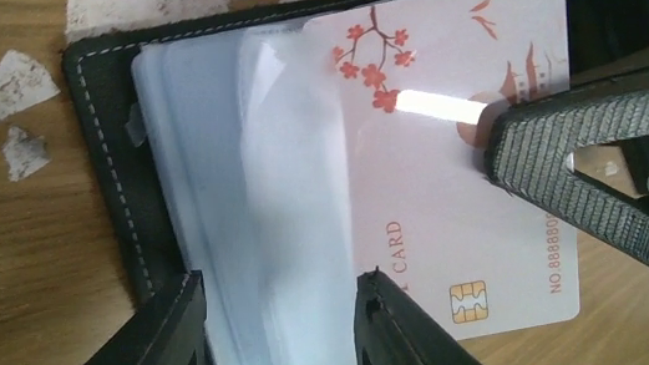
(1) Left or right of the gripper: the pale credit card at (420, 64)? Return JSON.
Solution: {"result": "right"}
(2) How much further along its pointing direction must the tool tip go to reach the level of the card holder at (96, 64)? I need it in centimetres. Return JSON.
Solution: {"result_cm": 2.8}
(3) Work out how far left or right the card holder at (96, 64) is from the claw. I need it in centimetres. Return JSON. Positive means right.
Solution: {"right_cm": -3.9}
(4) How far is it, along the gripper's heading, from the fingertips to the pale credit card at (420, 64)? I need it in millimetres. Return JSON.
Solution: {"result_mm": 28}
